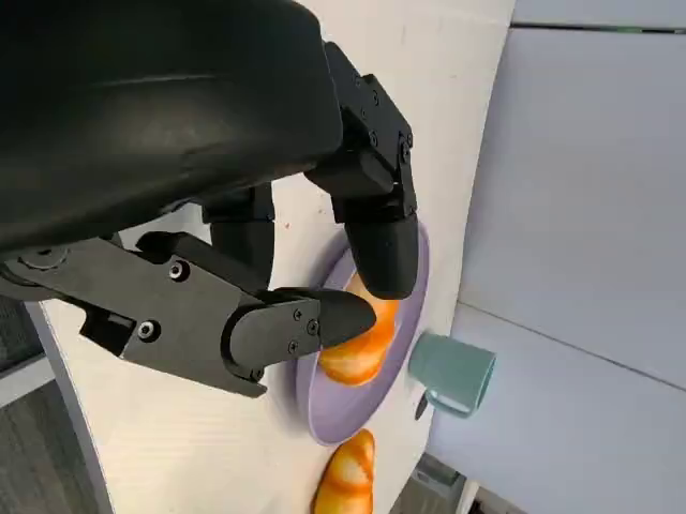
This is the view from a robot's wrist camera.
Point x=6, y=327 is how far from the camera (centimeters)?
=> 83.4
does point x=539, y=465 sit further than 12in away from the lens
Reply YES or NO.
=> YES.
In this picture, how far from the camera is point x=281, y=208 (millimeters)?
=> 247
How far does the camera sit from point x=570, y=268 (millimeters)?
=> 573
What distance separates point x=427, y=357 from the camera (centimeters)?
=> 56.8
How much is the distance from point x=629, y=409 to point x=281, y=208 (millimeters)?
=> 604
